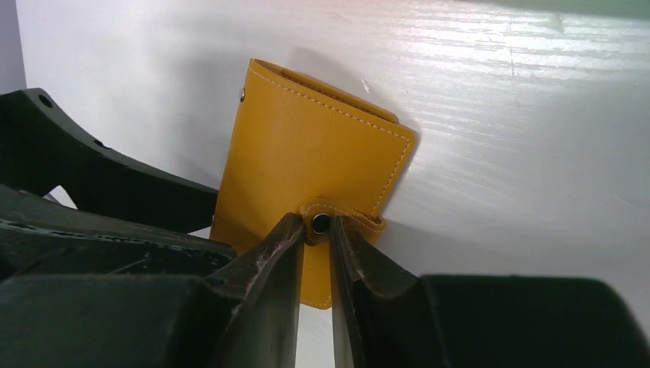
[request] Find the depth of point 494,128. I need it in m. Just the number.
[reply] 0.119
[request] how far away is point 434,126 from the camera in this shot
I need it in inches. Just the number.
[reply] 5.2
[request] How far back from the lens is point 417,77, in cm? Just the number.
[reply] 13.2
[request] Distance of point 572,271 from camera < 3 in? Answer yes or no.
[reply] no
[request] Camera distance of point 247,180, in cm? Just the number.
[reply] 15.8
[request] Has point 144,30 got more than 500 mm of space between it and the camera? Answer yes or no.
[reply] no
